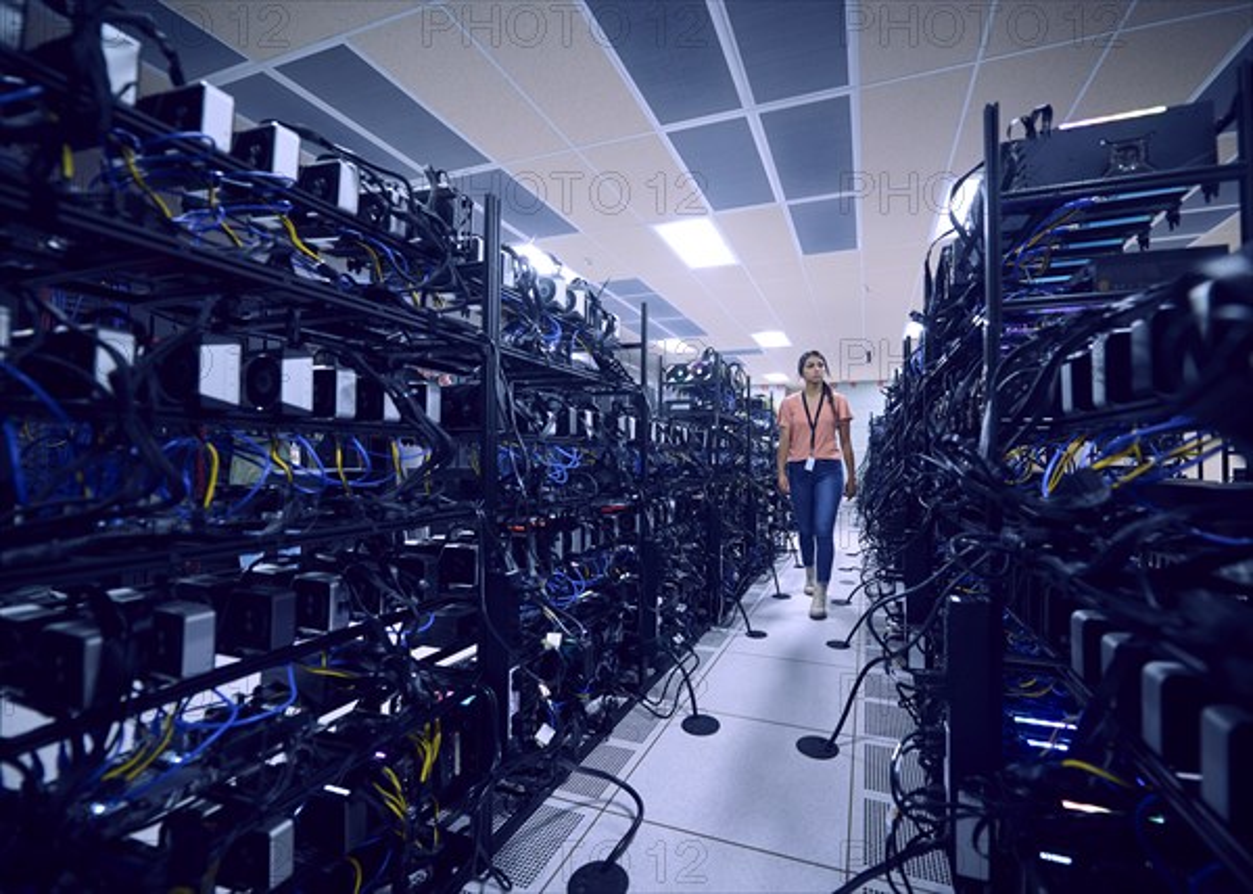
I want to know how far the ceiling tile at (458, 82) is from the camera.
Options: 5.48 m | 1.39 m | 2.76 m | 0.70 m
2.76 m
